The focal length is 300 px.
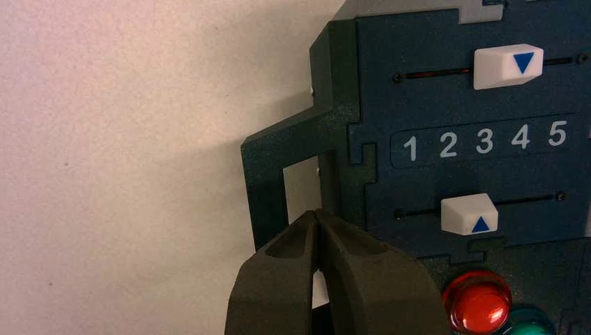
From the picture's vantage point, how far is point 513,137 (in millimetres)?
120

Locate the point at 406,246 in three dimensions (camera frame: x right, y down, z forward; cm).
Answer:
(4.9, 3.4, 13.1)

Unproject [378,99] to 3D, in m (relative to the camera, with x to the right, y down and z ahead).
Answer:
(0.032, -0.026, 0.114)

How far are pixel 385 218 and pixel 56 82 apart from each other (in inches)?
8.24

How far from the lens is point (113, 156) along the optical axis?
0.20 m

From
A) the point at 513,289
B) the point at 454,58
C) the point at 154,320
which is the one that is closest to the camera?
the point at 454,58

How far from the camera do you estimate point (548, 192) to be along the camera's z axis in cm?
12.8

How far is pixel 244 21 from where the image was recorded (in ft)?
0.59

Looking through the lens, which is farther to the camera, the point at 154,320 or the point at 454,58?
the point at 154,320

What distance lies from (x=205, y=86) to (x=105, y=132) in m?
0.07

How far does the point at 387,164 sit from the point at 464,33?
5.5 centimetres

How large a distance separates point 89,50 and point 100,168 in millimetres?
75

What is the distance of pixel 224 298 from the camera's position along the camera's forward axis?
234 mm

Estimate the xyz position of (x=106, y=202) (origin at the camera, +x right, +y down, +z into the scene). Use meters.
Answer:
(-0.131, 0.024, 0.208)

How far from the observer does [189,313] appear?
0.24 m

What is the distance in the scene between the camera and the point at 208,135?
0.20 m

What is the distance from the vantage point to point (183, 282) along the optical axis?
228 millimetres

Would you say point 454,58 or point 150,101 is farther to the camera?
point 150,101

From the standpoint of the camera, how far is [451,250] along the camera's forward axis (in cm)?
13.4

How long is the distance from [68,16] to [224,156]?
123 mm

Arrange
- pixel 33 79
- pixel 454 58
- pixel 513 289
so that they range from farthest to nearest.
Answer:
pixel 33 79
pixel 513 289
pixel 454 58

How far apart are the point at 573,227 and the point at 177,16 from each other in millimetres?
232
